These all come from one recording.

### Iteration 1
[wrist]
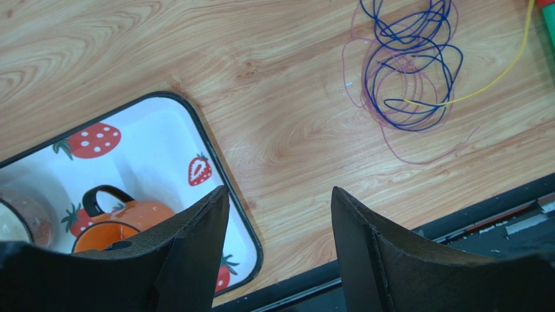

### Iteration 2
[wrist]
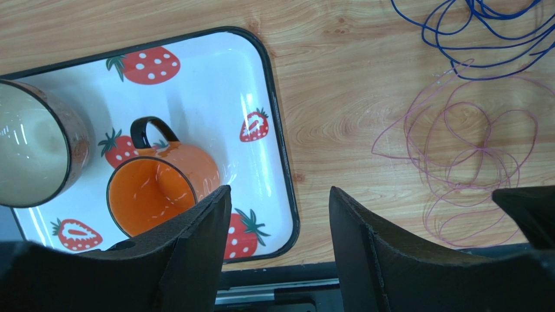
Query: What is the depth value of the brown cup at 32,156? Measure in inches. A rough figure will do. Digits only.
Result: 13
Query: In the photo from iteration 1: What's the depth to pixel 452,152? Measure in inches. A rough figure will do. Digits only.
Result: 14

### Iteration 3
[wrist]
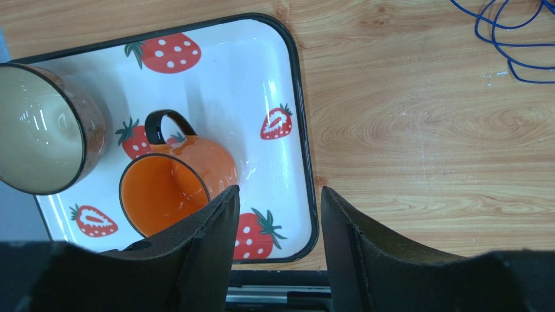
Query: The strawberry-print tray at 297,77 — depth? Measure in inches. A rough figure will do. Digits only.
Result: 11
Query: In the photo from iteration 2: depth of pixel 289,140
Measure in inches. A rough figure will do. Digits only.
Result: 13
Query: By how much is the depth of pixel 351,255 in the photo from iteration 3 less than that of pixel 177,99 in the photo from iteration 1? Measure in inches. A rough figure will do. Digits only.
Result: 10

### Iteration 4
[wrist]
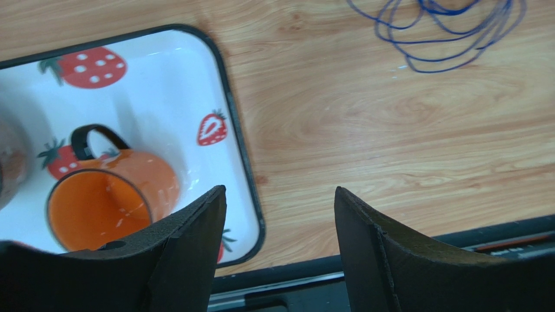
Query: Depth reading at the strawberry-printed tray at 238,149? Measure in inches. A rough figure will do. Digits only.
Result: 12
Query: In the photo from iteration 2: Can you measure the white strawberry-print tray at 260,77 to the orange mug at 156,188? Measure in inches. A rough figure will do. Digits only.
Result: 7
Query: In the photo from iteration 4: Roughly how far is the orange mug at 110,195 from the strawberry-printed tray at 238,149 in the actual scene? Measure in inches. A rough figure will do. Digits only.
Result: 6
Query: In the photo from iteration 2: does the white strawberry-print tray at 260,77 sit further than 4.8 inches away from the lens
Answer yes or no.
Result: yes
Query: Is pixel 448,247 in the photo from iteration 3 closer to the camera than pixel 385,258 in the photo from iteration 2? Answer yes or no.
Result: no
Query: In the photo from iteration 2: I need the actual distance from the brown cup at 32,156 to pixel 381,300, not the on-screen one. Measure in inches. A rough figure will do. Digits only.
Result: 16
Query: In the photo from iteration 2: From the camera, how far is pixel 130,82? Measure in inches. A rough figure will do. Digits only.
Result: 13
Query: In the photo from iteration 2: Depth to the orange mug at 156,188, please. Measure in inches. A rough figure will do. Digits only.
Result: 13
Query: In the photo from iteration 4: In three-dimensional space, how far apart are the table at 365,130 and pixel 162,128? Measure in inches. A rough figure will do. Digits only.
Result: 9
